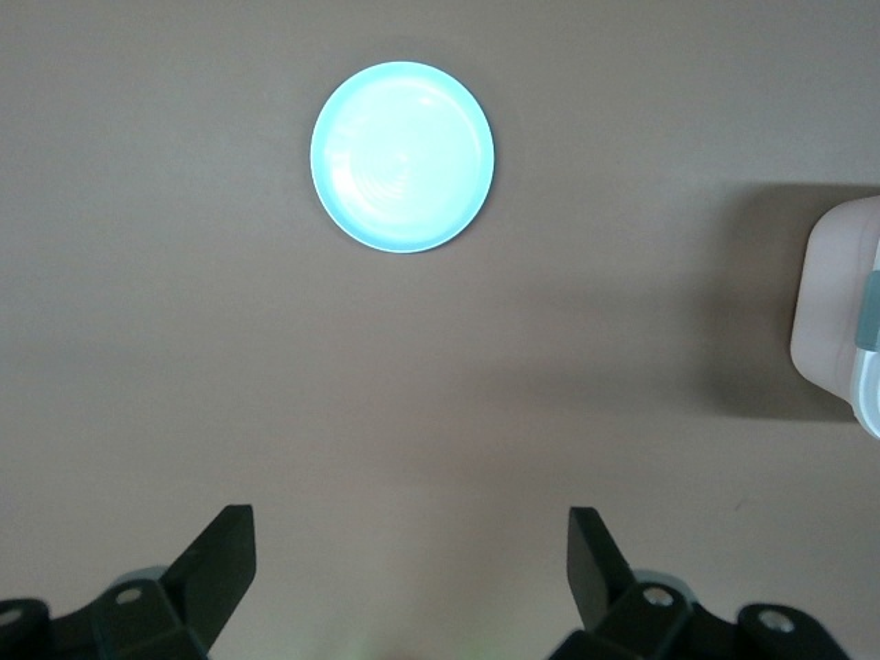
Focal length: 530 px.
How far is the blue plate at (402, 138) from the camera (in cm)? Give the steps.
Real size ≈ 18.4 cm
Edges: (402, 62), (402, 252)
Apparent size = 252 − 62 = 190 px
Depth = focal length × real size / apparent size = 530 × 18.4 / 190 = 51.3 cm
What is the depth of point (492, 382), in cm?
60.0
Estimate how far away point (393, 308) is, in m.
0.585
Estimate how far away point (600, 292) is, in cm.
57.8
